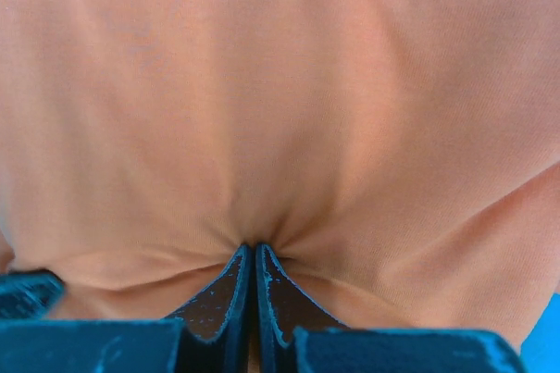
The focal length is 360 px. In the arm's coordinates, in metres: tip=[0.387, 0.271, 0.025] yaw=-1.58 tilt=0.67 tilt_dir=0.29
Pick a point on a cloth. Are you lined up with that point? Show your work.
Cloth: pixel (363, 126)
Where the gripper would land if lowered vertically: (254, 252)
Error right in the image ≈ 0.040 m
Error up in the image ≈ 0.051 m
Image right, in the arm's axes = (cos(yaw), sin(yaw)) = (cos(-1.58), sin(-1.58)) = (-0.009, -1.000)
Image up, in the arm's axes = (-sin(yaw), cos(yaw)) = (1.000, -0.009)
Move = error right * image right + error up * image up = 0.040 * (-0.009, -1.000) + 0.051 * (1.000, -0.009) = (0.051, -0.040) m
New position = tip + move = (0.387, 0.271) + (0.051, -0.040) = (0.438, 0.231) m
Length of the move = sqrt(0.051^2 + (-0.040)^2) = 0.065 m
Lined up (within 0.02 m)? 0.065 >= 0.02, so no
